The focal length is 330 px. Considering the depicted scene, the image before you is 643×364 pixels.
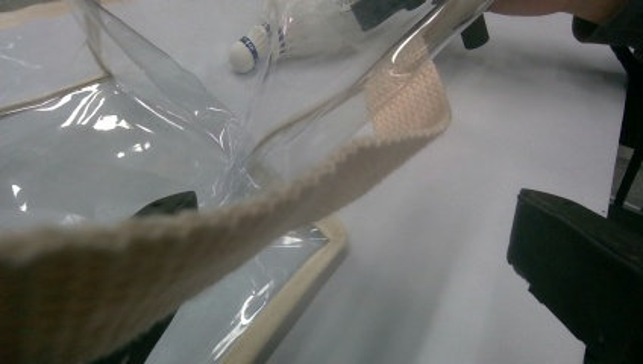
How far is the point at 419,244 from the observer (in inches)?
7.18

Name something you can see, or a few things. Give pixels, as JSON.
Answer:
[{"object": "beige strap", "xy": [226, 219]}]

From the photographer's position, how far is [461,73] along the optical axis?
1.044ft

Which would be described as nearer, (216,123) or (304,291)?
(304,291)

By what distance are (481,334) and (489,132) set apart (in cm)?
16.3

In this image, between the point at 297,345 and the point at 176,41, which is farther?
the point at 176,41

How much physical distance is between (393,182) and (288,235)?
8.0 centimetres

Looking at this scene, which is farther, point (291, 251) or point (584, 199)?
point (584, 199)

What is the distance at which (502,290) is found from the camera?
16.8 centimetres

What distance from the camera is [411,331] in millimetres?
151

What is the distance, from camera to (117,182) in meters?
0.194

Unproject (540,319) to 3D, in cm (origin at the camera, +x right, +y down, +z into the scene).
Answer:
(10.7, 6.7, 15.9)

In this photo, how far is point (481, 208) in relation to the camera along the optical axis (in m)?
0.205

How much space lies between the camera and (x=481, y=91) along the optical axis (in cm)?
30.0

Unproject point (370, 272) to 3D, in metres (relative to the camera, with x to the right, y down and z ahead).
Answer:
(0.025, 0.046, 0.169)

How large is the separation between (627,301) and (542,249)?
17 mm

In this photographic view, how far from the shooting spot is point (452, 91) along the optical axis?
29.5 centimetres
